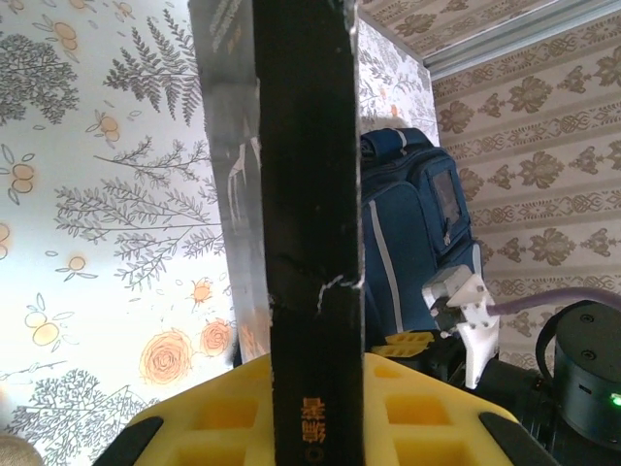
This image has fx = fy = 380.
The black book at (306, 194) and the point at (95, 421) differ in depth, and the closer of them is the black book at (306, 194).
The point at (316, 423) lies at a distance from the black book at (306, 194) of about 3.3cm.
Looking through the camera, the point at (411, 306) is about 41.2cm away.
